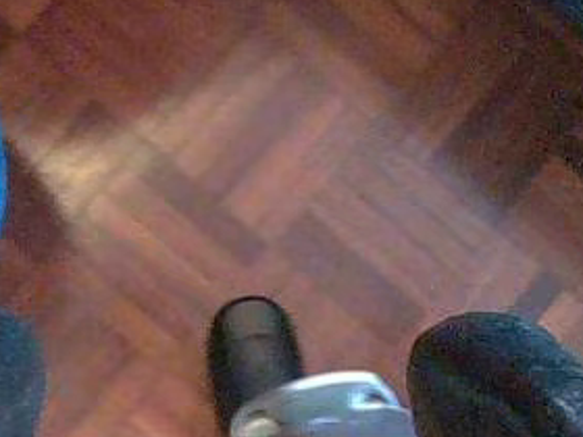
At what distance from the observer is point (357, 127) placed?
0.666 metres

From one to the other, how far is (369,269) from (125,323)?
0.191 m

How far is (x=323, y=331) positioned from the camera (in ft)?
2.128

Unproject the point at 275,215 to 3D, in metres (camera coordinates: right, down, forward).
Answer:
(-0.014, -0.002, 0.651)

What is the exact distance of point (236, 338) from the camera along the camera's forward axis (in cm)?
62.0

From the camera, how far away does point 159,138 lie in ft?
2.107

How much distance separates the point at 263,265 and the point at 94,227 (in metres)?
0.131

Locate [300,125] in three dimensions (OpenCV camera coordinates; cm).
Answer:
(0.4, -7.0, 66.0)

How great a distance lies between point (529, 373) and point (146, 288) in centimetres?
56.6

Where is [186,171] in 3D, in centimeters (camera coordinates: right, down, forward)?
(-8.2, -3.6, 64.4)

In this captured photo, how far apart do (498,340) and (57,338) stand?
56.8 cm

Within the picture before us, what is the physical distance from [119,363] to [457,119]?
318mm

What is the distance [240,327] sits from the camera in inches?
24.58

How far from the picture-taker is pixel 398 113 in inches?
26.48

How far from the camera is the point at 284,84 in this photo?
2.170ft

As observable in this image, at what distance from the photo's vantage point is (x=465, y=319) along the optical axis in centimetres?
9.7

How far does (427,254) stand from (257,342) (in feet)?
0.496

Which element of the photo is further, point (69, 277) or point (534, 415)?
point (69, 277)

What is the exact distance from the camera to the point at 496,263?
673mm

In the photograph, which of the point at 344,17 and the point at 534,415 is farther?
the point at 344,17
